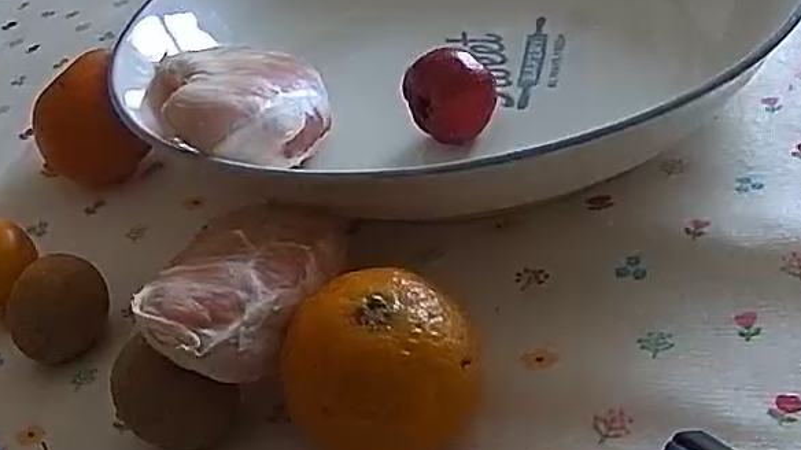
Range to the peeled segment, in inches?
9.2 inches
Can you tell whether the small red fruit is broader than 2 inches? (Y/N)
N
Depth reading at the bowl, in inches?
8.3 inches
